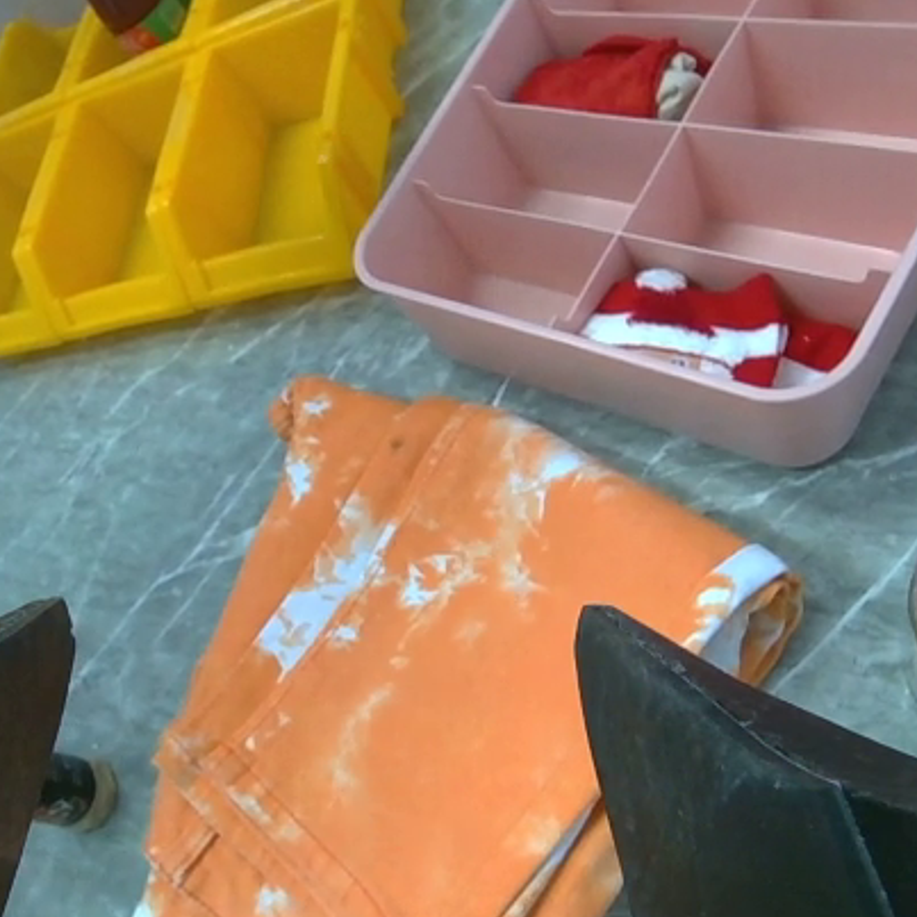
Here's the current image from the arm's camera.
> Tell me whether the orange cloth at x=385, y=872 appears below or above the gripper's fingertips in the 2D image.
below
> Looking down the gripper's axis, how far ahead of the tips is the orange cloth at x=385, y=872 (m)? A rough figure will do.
0.04
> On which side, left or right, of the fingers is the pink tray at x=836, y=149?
right
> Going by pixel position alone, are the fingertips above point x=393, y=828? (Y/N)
Y
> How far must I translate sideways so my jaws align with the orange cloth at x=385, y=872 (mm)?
right: 20
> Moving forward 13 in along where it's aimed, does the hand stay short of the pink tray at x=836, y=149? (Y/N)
N
